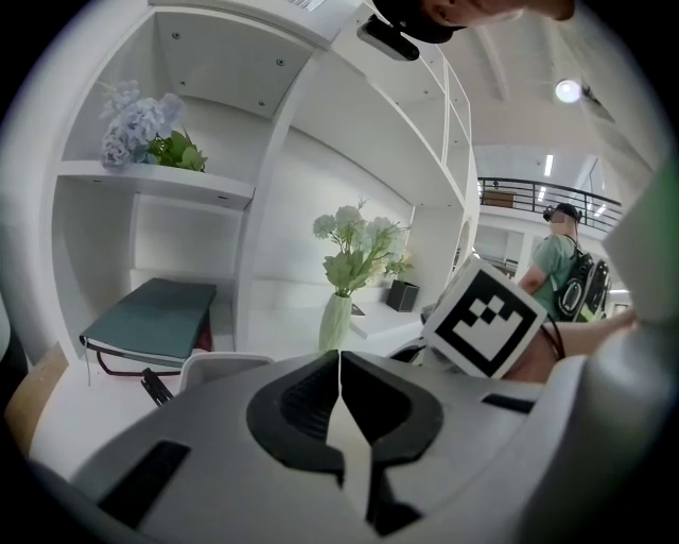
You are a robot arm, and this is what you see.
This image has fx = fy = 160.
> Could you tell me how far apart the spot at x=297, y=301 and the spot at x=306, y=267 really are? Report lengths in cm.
10.8
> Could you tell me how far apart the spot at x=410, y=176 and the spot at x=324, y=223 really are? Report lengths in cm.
41.2
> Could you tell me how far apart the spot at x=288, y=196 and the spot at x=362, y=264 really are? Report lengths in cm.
28.3
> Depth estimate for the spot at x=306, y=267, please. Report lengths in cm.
48.1
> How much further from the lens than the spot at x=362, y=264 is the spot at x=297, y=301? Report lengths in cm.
20.2
